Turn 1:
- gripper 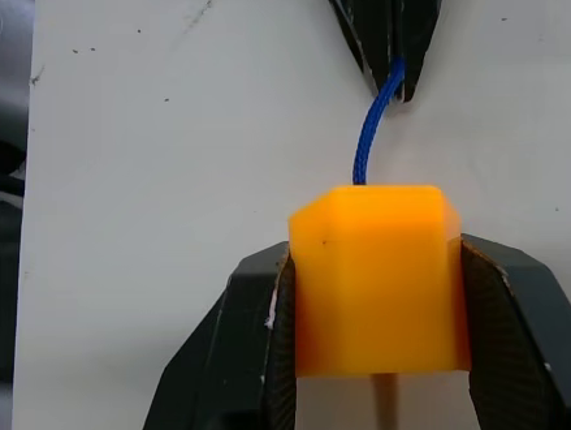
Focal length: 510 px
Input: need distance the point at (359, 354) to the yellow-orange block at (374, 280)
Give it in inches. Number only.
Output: 0.4
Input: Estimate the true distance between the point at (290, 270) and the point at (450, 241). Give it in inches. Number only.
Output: 1.1
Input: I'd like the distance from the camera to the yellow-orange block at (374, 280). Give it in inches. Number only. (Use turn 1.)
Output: 3.1
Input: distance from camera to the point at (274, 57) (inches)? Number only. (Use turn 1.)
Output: 4.8
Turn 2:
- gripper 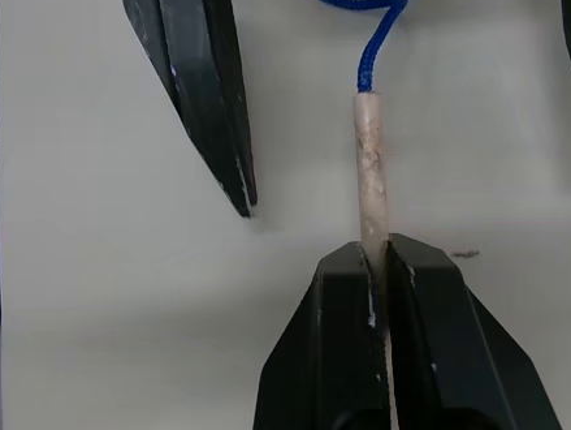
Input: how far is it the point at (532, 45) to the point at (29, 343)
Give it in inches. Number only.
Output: 5.1
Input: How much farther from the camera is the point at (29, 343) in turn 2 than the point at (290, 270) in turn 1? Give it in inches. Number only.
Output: 0.9
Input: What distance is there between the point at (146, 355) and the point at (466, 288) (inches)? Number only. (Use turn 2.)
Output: 2.7
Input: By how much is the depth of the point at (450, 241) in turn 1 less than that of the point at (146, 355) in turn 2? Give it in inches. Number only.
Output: 0.9
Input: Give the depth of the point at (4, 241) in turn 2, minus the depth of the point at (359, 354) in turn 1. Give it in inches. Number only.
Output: 1.5
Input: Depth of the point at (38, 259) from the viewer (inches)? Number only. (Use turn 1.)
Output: 4.4
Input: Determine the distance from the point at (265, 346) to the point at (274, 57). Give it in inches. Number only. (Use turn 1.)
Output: 3.1
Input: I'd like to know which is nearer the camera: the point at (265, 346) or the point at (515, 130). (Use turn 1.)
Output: point at (265, 346)
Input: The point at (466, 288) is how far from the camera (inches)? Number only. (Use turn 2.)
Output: 2.8
